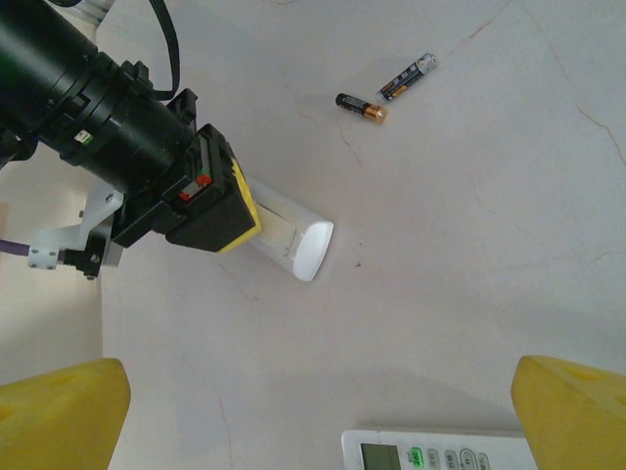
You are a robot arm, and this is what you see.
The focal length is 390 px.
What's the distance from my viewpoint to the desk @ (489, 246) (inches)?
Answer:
8.5 inches
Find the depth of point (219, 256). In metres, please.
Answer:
0.383 metres
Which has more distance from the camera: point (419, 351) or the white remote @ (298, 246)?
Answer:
The white remote @ (298, 246)
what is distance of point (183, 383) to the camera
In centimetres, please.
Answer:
40.8 centimetres
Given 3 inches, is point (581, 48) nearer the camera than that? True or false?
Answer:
False
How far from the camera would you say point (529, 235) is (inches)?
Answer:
8.0 inches
